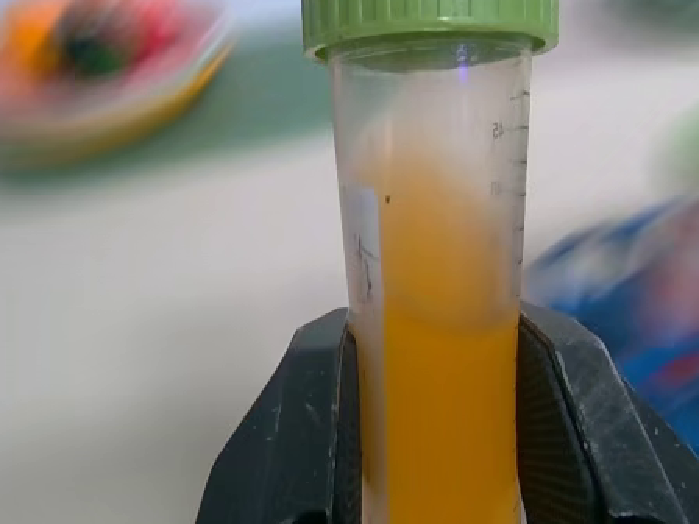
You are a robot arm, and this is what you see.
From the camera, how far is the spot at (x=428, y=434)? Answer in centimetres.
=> It's about 8.0 cm away.
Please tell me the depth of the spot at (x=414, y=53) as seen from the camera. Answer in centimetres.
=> It's roughly 7.1 cm from the lens.
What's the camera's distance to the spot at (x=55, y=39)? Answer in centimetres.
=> The spot at (x=55, y=39) sits about 48.1 cm away.
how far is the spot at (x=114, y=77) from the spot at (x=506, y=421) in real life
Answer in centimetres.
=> approx 47.7 cm
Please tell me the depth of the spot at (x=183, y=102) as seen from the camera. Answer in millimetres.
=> The camera is 498 mm from the spot at (x=183, y=102).
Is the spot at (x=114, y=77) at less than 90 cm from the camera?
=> yes
